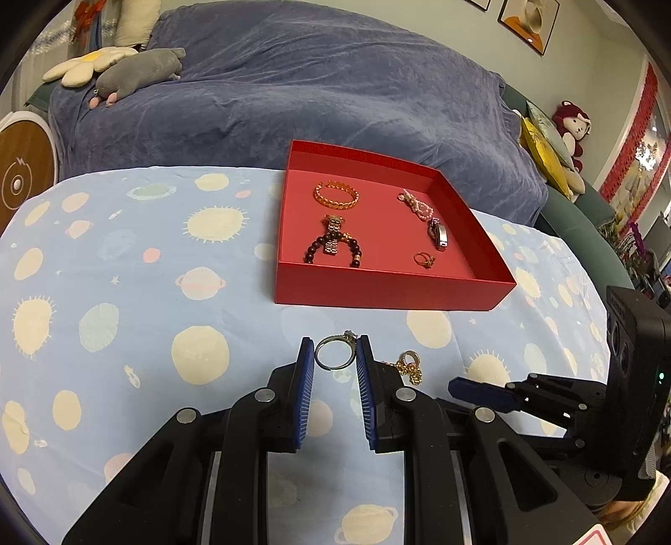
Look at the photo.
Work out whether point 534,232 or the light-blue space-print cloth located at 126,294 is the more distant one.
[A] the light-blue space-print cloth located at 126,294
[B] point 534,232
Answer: B
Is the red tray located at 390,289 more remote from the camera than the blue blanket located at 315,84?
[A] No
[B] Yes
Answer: A
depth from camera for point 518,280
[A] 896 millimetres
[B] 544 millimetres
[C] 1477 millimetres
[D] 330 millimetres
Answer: D
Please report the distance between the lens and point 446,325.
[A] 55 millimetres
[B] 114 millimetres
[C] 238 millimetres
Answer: C
